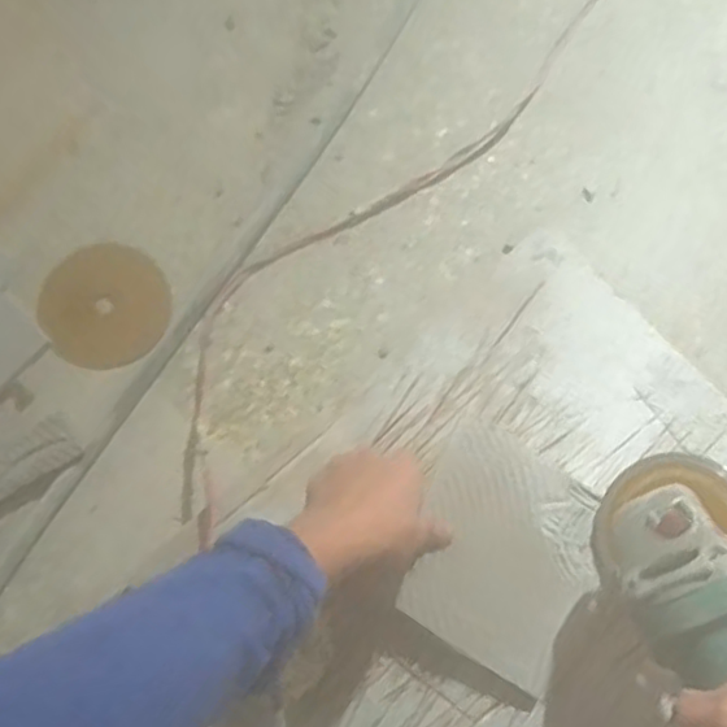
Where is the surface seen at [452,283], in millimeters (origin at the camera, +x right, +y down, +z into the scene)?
(74, -65, 645)

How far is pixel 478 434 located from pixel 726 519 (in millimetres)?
176

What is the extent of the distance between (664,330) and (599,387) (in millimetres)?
87

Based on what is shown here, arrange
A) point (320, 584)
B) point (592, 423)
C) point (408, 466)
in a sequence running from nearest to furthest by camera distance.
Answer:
point (320, 584) < point (408, 466) < point (592, 423)

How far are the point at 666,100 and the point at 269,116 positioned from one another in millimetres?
356

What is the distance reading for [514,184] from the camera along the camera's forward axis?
686 mm

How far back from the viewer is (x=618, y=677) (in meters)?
0.544

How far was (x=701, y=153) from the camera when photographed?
696 mm

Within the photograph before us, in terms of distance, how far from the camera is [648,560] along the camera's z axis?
461mm

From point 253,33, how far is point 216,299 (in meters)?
0.257

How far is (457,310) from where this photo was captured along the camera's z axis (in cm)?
63.0

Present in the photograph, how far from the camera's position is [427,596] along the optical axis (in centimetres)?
53.8

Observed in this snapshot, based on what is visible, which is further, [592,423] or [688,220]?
[688,220]

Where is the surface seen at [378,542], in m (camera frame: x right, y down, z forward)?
(0.009, 0.102, 0.442)

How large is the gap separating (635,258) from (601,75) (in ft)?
0.591

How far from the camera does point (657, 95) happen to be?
0.712 meters

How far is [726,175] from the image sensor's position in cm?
68.9

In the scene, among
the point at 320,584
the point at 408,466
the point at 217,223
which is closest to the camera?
the point at 320,584

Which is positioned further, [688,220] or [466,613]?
[688,220]

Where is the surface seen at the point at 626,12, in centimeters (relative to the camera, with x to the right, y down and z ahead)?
(24.6, -32.7, 74.1)

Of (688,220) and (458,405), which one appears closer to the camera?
(458,405)

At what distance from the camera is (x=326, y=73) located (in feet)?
2.350

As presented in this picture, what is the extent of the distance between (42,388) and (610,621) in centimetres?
45.9
